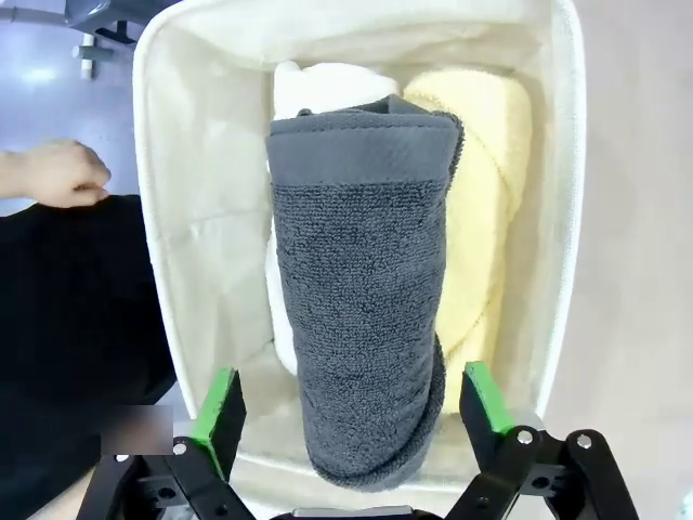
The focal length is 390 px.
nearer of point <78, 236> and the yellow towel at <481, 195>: the yellow towel at <481, 195>
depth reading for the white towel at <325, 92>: 20.9 cm
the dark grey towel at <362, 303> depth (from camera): 15.7 cm
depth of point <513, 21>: 15.0 cm
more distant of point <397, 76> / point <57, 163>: point <57, 163>
